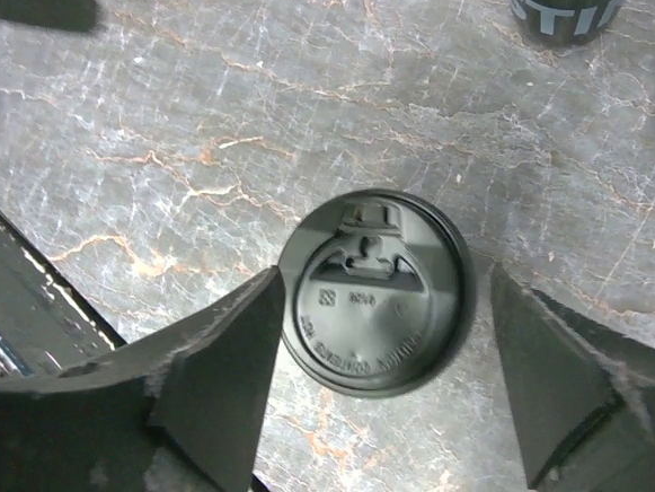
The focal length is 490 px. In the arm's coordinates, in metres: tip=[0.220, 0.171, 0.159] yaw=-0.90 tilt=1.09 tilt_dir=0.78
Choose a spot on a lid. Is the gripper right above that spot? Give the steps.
Lid: pixel (375, 260)
Spot straight below the gripper: (417, 289)
Offset right in the image ≈ -0.018 m
Offset up in the image ≈ 0.013 m
Image right, in the arm's axes = (cos(yaw), sin(yaw)) = (cos(-0.90), sin(-0.90)) = (0.622, -0.783)
Image up, in the arm's axes = (-sin(yaw), cos(yaw)) = (0.783, 0.622)
Move = offset right · image right + offset up · image up = -0.018 · (0.622, -0.783) + 0.013 · (0.783, 0.622) = (-0.001, 0.022) m
Goal = tip + move = (0.220, 0.171) + (-0.001, 0.022) = (0.219, 0.193) m
Distance to move = √((-0.001)² + 0.022²) = 0.022 m
Lined up (within 0.02 m)? 0.022 ≥ 0.02, so no
